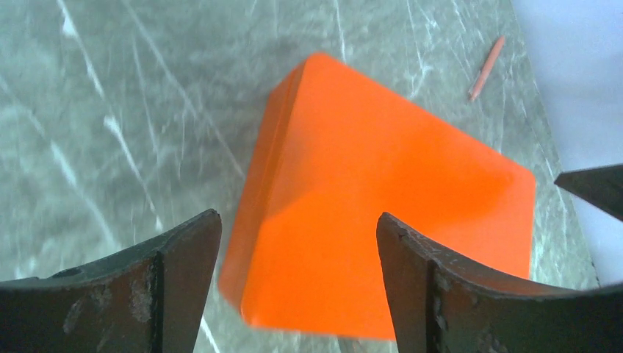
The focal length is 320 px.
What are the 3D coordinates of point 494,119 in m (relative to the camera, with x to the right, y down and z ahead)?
(0.269, -0.086, 0.461)

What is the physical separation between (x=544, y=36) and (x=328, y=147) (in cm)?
53.7

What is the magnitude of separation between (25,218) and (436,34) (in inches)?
18.43

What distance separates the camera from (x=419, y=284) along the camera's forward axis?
0.301ft

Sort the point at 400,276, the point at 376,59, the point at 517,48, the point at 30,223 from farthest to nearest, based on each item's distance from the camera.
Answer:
the point at 517,48, the point at 376,59, the point at 30,223, the point at 400,276

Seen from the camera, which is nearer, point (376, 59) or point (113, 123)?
point (113, 123)

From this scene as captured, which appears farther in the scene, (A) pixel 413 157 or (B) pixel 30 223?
(A) pixel 413 157

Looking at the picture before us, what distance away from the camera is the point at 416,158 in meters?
0.280

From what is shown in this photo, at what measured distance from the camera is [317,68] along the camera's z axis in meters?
0.235

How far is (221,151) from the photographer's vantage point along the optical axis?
0.272 m

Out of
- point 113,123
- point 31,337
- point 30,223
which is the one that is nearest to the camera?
point 31,337

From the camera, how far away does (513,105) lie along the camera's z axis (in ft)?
1.603

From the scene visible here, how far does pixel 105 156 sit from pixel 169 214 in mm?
62

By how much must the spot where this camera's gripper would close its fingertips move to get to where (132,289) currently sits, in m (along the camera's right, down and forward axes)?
(-0.037, 0.010, -0.073)

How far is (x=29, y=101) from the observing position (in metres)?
0.214

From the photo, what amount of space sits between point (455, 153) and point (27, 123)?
34.4 centimetres

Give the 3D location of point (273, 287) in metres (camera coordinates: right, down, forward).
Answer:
(-0.025, 0.072, 0.212)

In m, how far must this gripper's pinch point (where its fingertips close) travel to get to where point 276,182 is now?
0.072

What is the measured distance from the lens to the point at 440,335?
0.077m

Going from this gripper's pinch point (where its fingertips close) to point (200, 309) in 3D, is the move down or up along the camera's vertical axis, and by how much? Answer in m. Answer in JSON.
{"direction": "down", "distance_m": 0.034}

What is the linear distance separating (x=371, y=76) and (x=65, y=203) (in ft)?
1.009

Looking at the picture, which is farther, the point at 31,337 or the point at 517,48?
the point at 517,48

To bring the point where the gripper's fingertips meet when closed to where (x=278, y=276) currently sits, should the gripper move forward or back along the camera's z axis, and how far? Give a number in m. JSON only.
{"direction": "forward", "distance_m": 0.065}

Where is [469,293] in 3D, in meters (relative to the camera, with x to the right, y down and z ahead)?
(0.032, 0.023, 0.063)

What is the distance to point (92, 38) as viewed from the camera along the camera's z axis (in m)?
0.235

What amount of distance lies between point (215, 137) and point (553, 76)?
0.591m

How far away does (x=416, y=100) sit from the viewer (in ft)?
1.276
